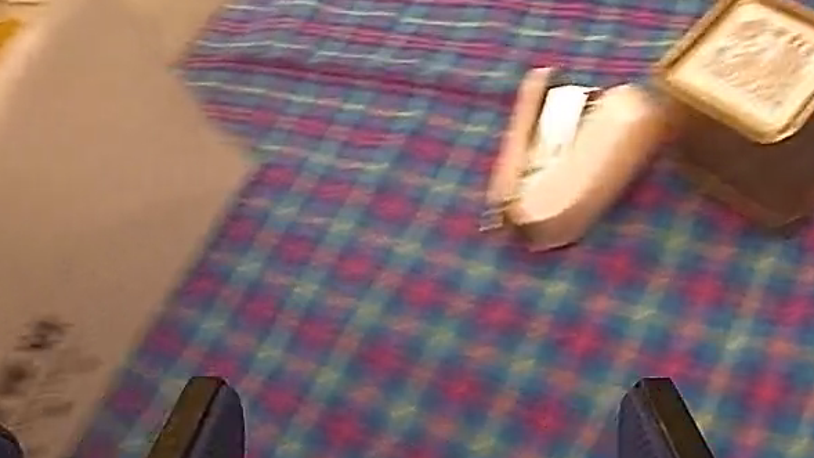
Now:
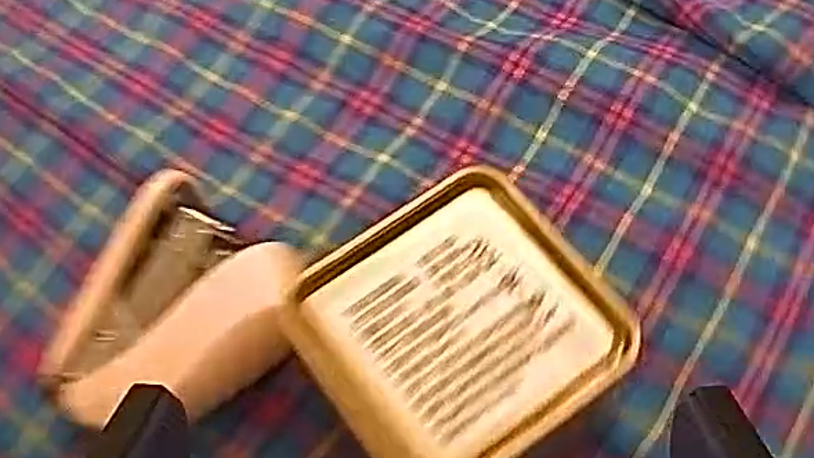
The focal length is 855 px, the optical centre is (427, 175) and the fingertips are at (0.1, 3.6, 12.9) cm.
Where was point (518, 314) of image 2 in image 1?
[789, 44]
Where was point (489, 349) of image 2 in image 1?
[780, 63]
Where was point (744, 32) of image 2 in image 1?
out of view
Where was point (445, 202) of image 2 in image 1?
[729, 9]
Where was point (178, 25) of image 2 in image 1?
[495, 10]
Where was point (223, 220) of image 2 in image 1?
[588, 87]
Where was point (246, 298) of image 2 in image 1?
[622, 115]
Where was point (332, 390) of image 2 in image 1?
[704, 108]
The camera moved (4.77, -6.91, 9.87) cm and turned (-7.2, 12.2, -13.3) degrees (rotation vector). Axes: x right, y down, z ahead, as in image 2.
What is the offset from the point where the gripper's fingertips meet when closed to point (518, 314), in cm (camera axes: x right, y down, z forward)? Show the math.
Same point in image 1: (789, 44)
Lens distortion: large, but it mostly cancels out here
Corrected for the turn = (789, 44) rotated by (7.2, -12.2, 13.3) degrees = (627, 8)
Shift in y = 8 − 314 = -306 px
Pixels from centre = 8 − 175 = -167 px
Depth = (focal length × move down − pixels from centre × move ahead) ÷ shift = (855 × (-6.91) − (-167) × 9.87) ÷ (-306) = (-5908.05 − (-1648.29)) ÷ (-306) = -4259.76 ÷ (-306) = 13.9 cm
Right of the camera = (x − centre x) × depth ÷ focal length = (518 − 427) × 13.9 ÷ 855 = 1.5 cm
Down from the camera = (y − centre y) × depth ÷ focal length = (314 − 175) × 13.9 ÷ 855 = 2.3 cm
Offset = (right, down, depth) − fingertips = (1.5, 2.3, 13.9) − (0.1, 3.6, 12.9) = (1.4, -1.3, 1.0) cm
Between the fingers? maybe
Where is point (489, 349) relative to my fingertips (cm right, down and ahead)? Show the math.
Same point in image 1: (780, 63)
Lens distortion: large, but it mostly cancels out here
Corrected for the turn = (780, 63) rotated by (7.2, -12.2, 13.3) degrees = (614, 24)
Shift in y = 24 − 349 = -325 px
Pixels from centre = 24 − 175 = -151 px
Depth = (focal length × move down − pixels from centre × move ahead) ÷ shift = (855 × (-6.91) − (-151) × 9.87) ÷ (-325) = (-5908.05 − (-1490.37)) ÷ (-325) = -4417.68 ÷ (-325) = 13.6 cm
Right of the camera = (x − centre x) × depth ÷ focal length = (489 − 427) × 13.6 ÷ 855 = 1.0 cm
Down from the camera = (y − centre y) × depth ÷ focal length = (349 − 175) × 13.6 ÷ 855 = 2.8 cm
Offset = (right, down, depth) − fingertips = (1.0, 2.8, 13.6) − (0.1, 3.6, 12.9) = (0.9, -0.8, 0.7) cm
Between the fingers? maybe
